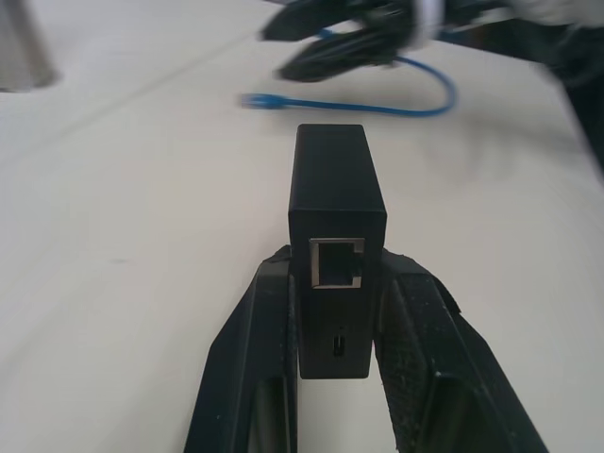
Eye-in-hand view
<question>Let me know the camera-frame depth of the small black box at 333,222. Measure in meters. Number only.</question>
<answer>0.075</answer>
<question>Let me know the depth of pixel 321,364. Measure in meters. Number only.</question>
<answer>0.094</answer>
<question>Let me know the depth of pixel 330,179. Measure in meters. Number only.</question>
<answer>0.083</answer>
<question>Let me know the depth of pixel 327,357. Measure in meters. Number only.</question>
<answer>0.092</answer>
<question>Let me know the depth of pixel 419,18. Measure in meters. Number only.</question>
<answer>0.231</answer>
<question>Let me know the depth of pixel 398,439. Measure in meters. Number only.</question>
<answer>0.073</answer>
